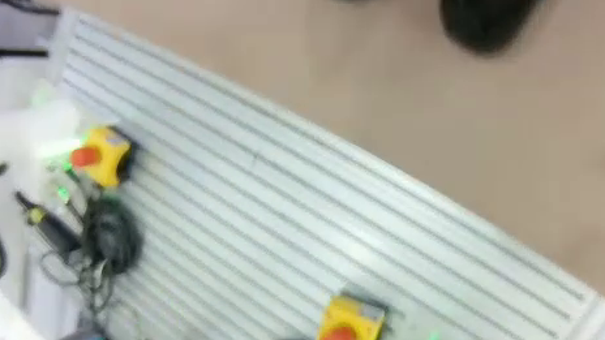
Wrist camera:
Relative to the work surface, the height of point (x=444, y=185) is 13 centimeters.
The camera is 57 centimeters above the work surface.
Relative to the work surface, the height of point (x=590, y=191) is 13 centimeters.
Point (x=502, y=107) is 13 centimeters above the work surface.
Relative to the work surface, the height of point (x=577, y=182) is 13 centimeters.
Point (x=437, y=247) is 0 centimeters above the work surface.
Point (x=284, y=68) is 14 centimeters above the work surface.
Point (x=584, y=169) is 13 centimeters above the work surface.
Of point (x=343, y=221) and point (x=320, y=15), point (x=320, y=15) is higher.
